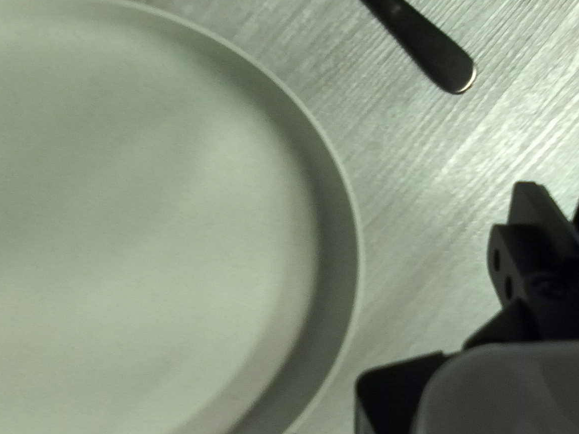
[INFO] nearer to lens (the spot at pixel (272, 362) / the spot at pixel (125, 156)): The spot at pixel (125, 156).
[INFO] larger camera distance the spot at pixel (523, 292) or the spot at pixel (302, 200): The spot at pixel (302, 200).
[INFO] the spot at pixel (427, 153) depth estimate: 11.2 in.
